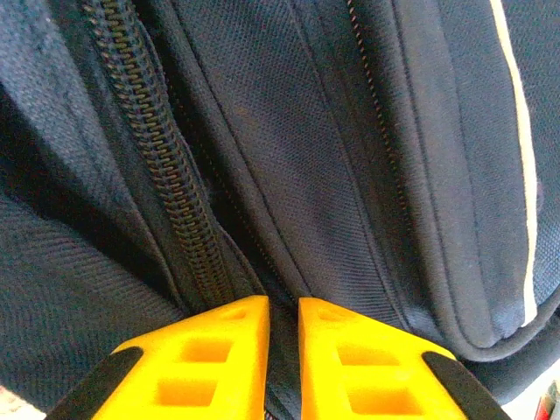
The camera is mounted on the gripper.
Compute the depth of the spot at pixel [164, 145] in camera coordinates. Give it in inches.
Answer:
2.8 in
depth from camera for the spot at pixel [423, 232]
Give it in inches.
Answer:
3.9 in
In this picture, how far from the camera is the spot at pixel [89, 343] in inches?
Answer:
2.7 in
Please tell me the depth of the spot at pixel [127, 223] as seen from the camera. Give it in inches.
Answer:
2.9 in
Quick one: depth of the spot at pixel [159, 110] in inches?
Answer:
2.7 in
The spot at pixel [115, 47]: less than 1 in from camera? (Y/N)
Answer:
N
